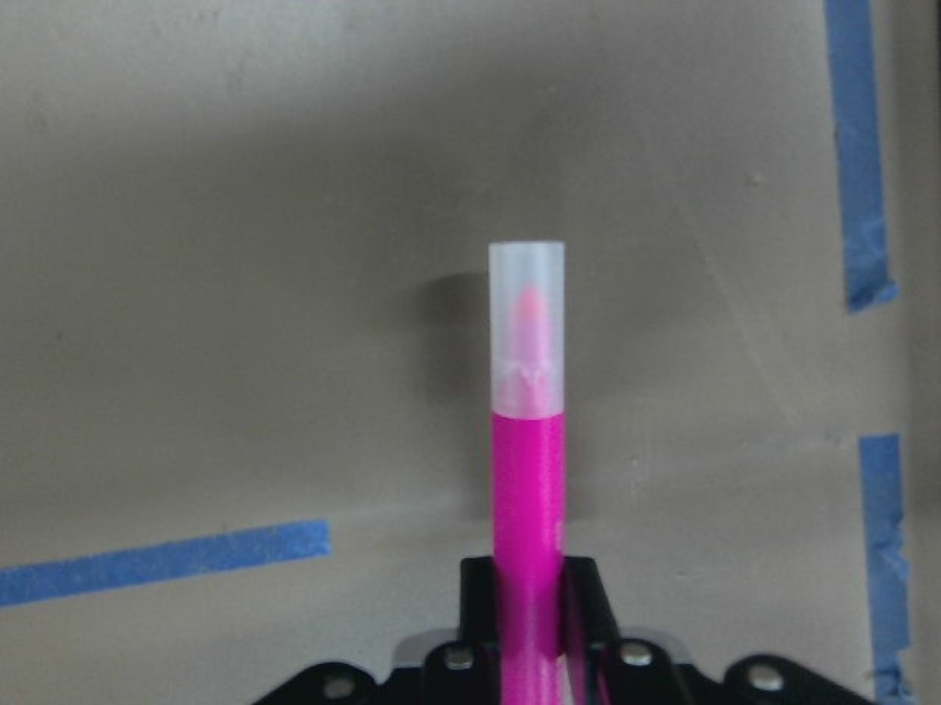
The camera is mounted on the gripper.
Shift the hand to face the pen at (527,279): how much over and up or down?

0.001 m left, then 0.075 m up

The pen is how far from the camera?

approx. 0.144 m

